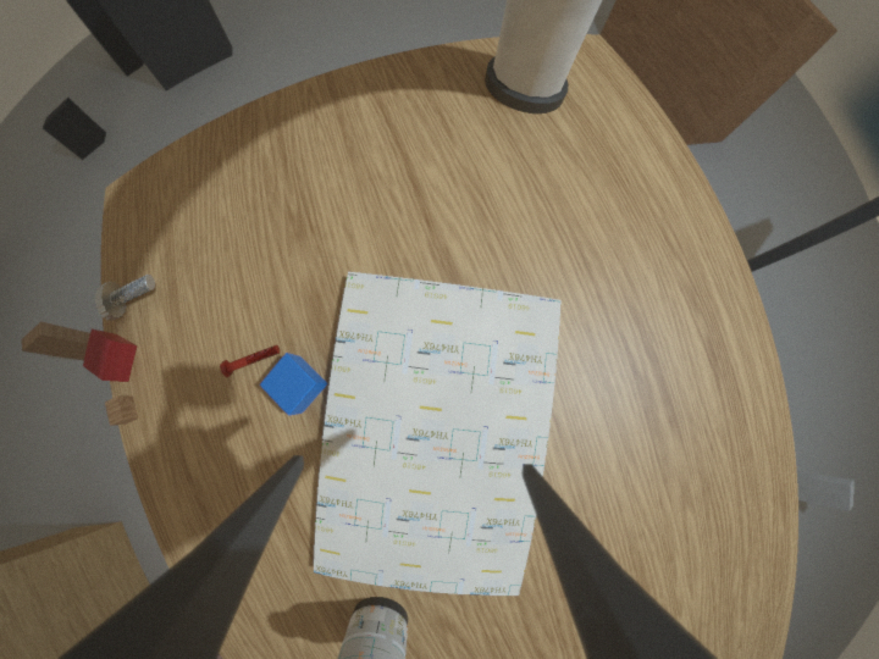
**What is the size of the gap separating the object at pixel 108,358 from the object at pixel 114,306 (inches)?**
0.5

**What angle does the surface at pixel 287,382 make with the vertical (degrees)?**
90

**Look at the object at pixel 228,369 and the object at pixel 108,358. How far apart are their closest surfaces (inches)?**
4.6

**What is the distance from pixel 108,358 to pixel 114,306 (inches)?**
2.3

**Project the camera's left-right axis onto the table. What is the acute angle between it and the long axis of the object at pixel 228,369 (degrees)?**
20

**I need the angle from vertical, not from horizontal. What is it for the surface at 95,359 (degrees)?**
90

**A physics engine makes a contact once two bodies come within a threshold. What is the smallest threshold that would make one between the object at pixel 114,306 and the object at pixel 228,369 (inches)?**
4.2

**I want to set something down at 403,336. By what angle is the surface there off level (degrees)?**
0

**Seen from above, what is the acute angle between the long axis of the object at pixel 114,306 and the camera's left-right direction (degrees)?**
15

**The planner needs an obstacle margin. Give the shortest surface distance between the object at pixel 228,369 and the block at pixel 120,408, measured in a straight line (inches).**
4.9

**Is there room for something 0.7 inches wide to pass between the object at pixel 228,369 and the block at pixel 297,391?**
Nope

